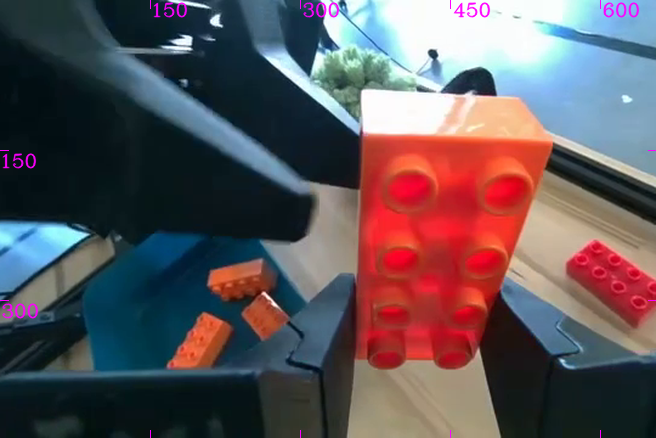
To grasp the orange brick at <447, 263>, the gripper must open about 3cm.
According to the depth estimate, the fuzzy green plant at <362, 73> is 38cm from the camera.
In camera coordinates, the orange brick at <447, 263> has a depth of 8cm.
